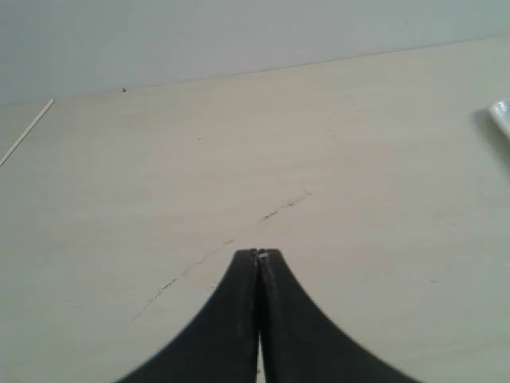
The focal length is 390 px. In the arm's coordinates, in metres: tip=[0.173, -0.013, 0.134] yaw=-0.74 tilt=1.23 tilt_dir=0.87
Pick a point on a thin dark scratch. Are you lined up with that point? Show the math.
Thin dark scratch: pixel (283, 207)
Going straight down, the gripper lands: below the picture
Offset right in the picture ≈ 0.010 m
Offset up in the picture ≈ 0.203 m
Picture right, in the arm's axes = (cos(yaw), sin(yaw)) = (cos(-0.74), sin(-0.74)) = (0.738, -0.674)
Picture up, in the arm's axes = (-sin(yaw), cos(yaw)) = (0.674, 0.738)
Move = offset right * picture right + offset up * picture up = 0.010 * (0.738, -0.674) + 0.203 * (0.674, 0.738) = (0.144, 0.143) m
Target = tip + move = (0.173, -0.013) + (0.144, 0.143) = (0.317, 0.130) m
Length of the move = sqrt(0.144^2 + 0.143^2) = 0.203 m
Lined up (within 0.02 m)? 0.203 >= 0.02, so no
